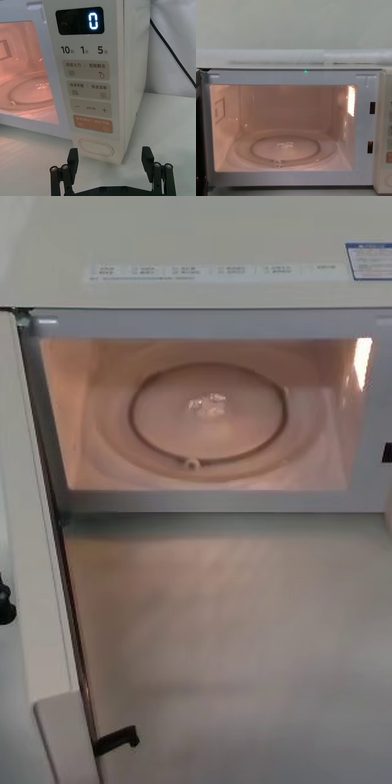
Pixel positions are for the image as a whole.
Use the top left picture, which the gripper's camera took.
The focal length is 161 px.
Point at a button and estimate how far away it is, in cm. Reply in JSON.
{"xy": [95, 148], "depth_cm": 25.1}
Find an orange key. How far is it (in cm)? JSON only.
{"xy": [93, 123], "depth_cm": 22.6}
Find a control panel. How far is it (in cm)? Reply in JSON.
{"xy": [90, 81], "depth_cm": 19.3}
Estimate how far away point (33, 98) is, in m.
0.390
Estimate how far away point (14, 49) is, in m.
0.523
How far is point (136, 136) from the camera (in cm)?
32.9
